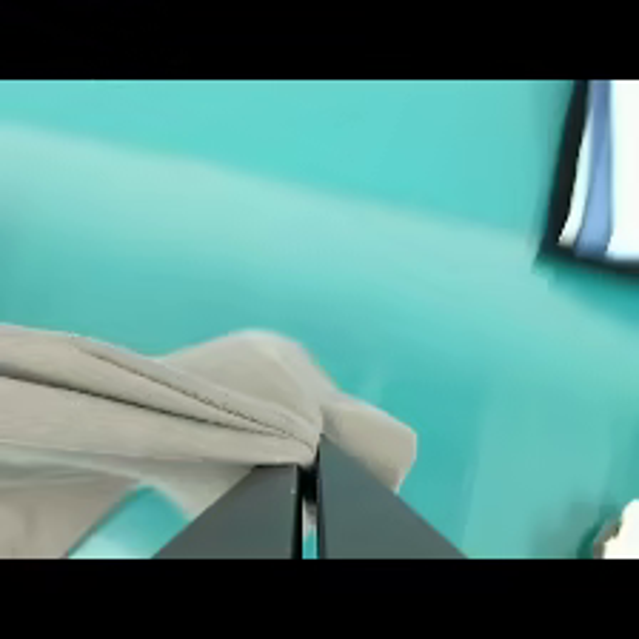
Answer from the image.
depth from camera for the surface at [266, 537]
4.3 inches.
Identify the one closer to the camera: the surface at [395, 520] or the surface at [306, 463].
The surface at [395, 520].
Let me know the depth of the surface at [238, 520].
4.6 inches.
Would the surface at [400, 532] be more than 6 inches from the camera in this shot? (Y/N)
N.
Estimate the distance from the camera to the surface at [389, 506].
4.8 inches.
